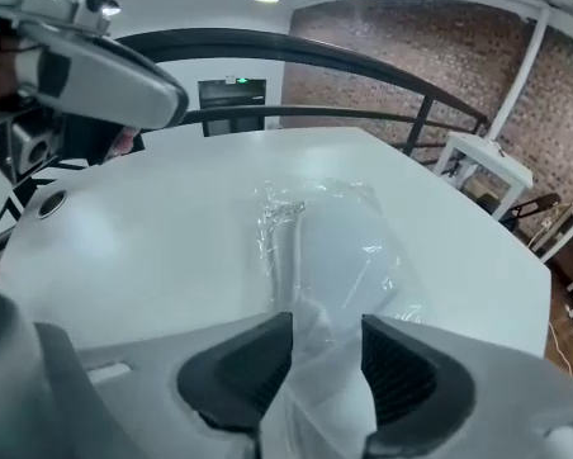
Give the depth of the shoe at <332, 244> relative to the camera. (Unit: centimeters) Answer in JSON.

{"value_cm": 19.8}

How far back from the lens is point <179, 292> (centimeters)? Answer in JSON.

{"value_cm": 15.9}

What's the camera's distance to point <280, 112> (centimeters)? Answer in JSON.

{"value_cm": 57.5}

distance from camera to point <425, 226> (centimeters)? Answer in JSON.

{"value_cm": 22.1}

Compare the depth of point <332, 47> and point <458, 123>; which is closer to the camera? Answer in JSON.

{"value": "point <332, 47>"}

I'd like the distance from the camera to point <289, 113>. (Unit: centimeters) Answer in JSON.

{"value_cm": 58.8}

Point <296, 86> is how far from the camera (centimeters)? Answer in JSON.

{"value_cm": 393.7}

Find the real distance, not the image one, between the shoe at <332, 244> and point <296, 86>. (Unit: centimeters) Answer in JSON.

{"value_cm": 508.4}

